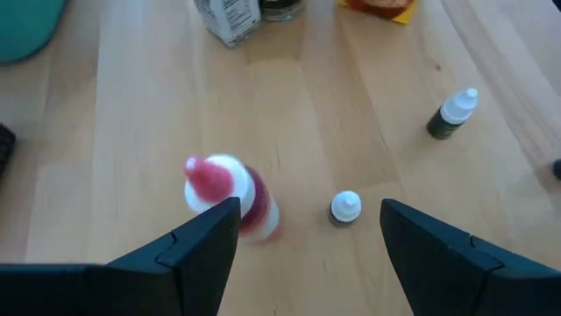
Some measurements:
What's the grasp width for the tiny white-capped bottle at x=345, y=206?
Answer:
0.7 inches
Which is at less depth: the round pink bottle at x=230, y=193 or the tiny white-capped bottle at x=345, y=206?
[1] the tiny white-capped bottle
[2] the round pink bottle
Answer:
2
